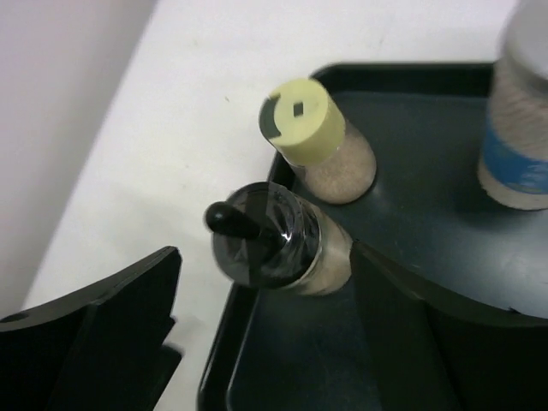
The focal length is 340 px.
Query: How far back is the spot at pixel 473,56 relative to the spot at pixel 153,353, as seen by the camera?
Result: 6.1 inches
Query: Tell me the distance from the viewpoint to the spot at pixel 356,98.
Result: 12.3 inches
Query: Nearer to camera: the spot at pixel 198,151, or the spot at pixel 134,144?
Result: the spot at pixel 198,151
